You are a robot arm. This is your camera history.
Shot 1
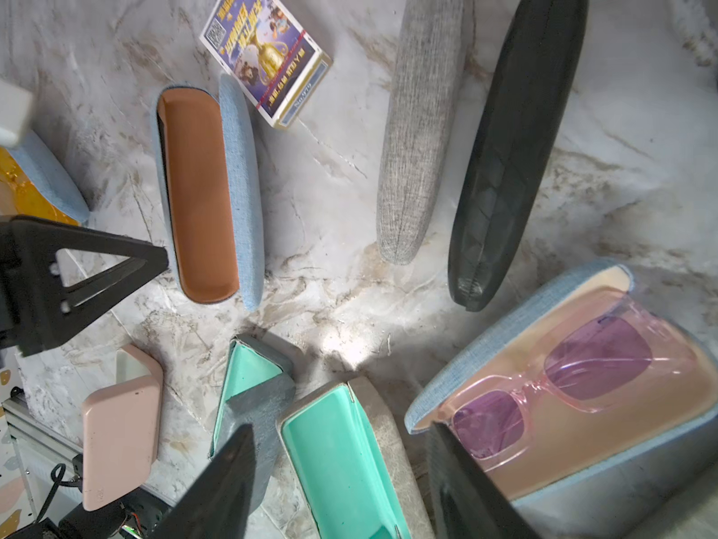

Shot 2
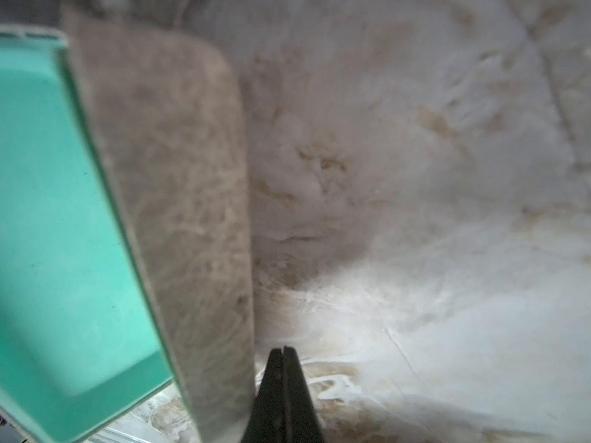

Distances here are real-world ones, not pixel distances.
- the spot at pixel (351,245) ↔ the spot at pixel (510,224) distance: 48 mm.
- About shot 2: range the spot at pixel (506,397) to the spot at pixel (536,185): 97 mm.
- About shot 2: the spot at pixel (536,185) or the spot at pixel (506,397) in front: The spot at pixel (536,185).
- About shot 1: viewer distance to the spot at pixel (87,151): 313 mm.
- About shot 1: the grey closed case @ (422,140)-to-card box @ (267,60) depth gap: 55 mm.
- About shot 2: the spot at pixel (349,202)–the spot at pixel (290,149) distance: 26 mm.
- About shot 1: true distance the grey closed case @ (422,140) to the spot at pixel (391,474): 197 mm.
